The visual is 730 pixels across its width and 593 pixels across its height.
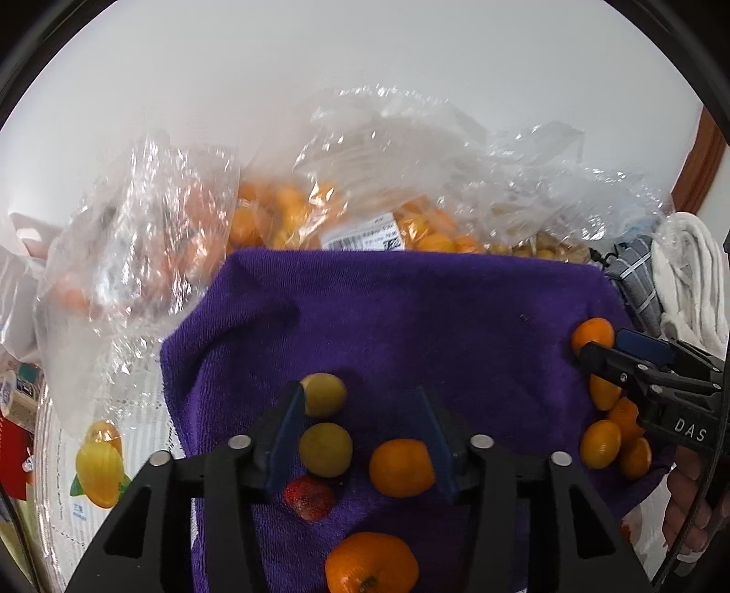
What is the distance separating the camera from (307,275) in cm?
17.3

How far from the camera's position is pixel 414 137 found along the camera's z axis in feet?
0.579

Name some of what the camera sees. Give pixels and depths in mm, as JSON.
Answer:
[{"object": "yellow-green fruit", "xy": [323, 395], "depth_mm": 136}, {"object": "red berry", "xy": [309, 498], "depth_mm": 105}, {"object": "small orange", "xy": [402, 468], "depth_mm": 111}]

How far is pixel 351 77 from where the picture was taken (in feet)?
0.526

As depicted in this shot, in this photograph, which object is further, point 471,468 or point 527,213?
point 527,213

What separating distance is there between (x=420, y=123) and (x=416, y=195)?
0.058 meters

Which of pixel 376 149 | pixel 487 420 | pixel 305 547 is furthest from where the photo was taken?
pixel 376 149

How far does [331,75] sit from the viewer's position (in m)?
0.161

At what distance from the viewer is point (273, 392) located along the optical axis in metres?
0.146

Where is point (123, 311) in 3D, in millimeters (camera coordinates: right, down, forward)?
(-175, -3, 152)

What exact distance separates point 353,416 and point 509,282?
6.03 inches

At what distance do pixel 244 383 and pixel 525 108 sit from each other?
0.298m

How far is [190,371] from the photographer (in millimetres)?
120

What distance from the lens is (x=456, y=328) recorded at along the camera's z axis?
0.185 metres

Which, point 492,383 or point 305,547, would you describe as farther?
point 492,383

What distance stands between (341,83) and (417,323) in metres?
0.196

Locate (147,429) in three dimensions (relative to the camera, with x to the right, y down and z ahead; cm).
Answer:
(-13.6, 7.2, 12.9)

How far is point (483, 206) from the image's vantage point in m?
0.200
